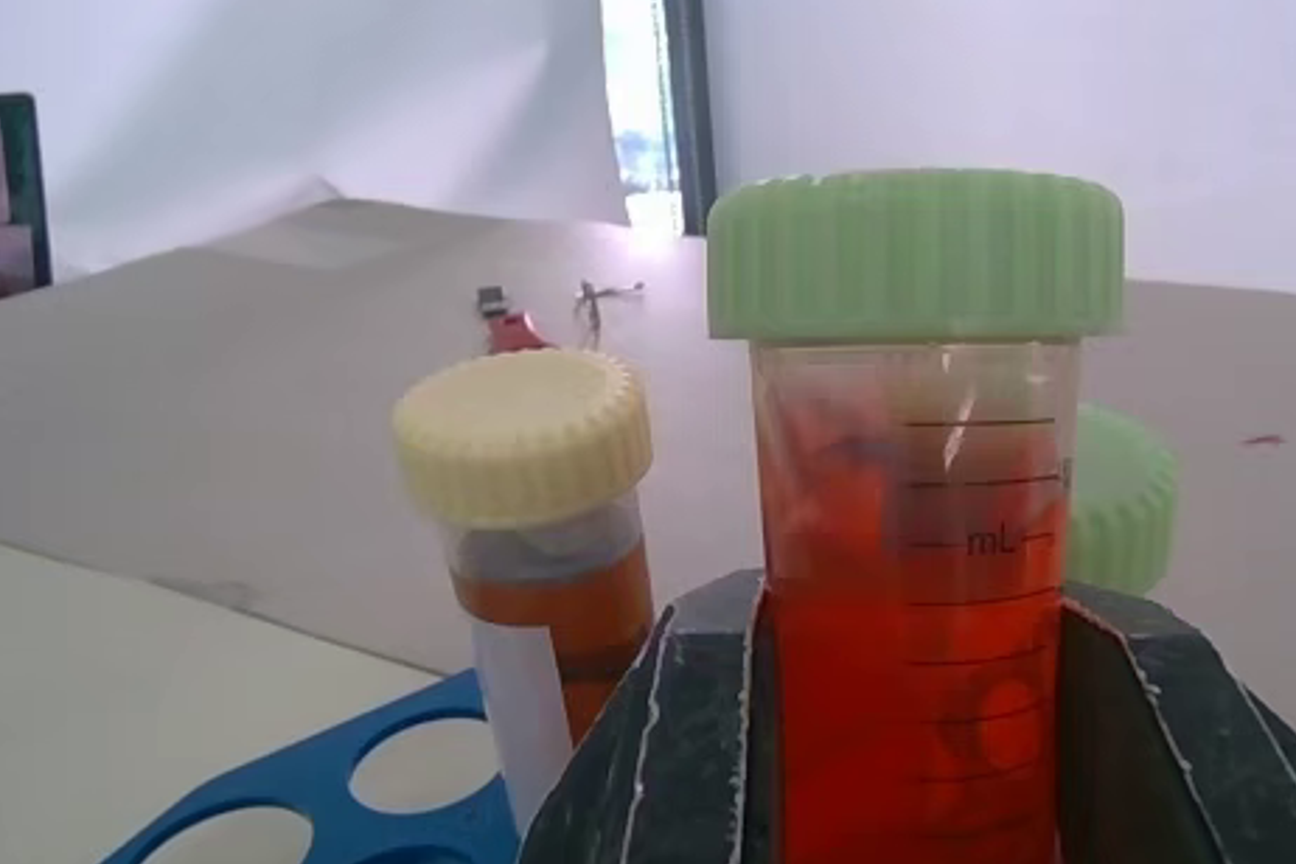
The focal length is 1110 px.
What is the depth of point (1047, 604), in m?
0.087
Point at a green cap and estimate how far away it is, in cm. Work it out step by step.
Pixel: (890, 256)
Opposite edges: (708, 255), (1123, 255)
Span in the image = 1123 - 708 = 415 px
True span ≈ 3.1 cm
Distance = focal length · true span / span in the image = 1110 · 3.1 / 415 = 8.3 cm
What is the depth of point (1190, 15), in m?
0.742
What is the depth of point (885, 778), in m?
0.085
